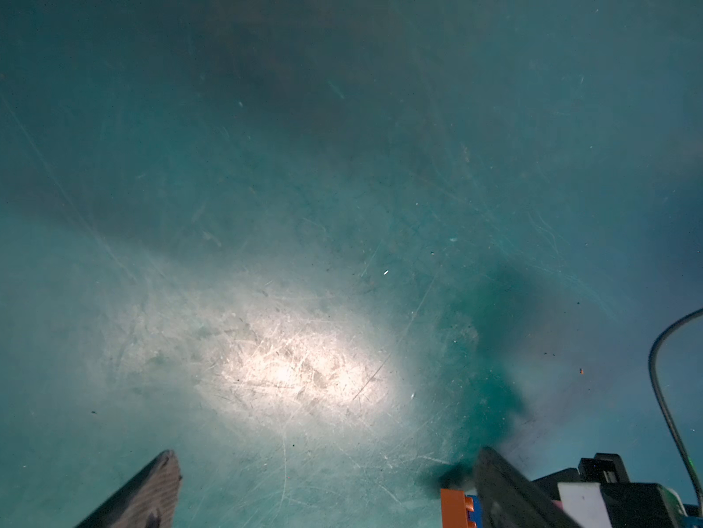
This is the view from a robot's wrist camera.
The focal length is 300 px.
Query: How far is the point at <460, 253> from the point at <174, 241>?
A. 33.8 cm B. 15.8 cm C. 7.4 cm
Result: B
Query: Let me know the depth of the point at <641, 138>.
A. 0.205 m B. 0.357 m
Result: A
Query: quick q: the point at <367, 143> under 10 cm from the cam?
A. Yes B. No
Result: B
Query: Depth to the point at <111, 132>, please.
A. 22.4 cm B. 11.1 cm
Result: B
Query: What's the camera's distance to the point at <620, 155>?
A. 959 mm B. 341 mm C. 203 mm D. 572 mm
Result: C
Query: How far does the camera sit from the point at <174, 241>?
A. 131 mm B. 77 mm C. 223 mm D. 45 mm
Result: A
